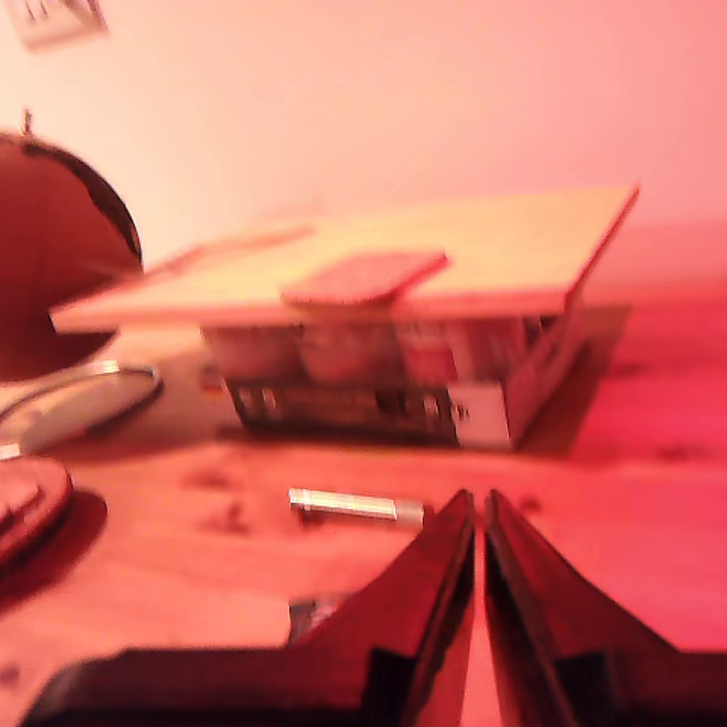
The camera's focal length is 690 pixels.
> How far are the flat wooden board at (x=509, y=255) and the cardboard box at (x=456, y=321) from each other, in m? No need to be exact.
~0.06 m
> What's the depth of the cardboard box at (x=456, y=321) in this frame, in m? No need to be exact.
~0.51 m
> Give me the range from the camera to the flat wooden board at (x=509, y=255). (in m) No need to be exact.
~0.52 m
